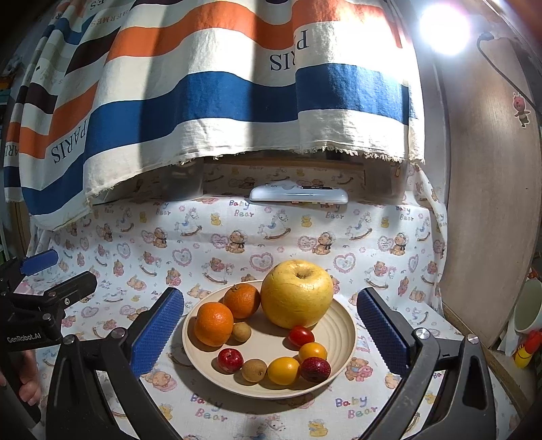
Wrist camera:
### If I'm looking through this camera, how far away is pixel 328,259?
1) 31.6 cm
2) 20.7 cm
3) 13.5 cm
1

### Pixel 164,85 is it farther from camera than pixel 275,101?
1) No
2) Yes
1

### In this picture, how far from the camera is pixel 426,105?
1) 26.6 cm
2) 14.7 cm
1

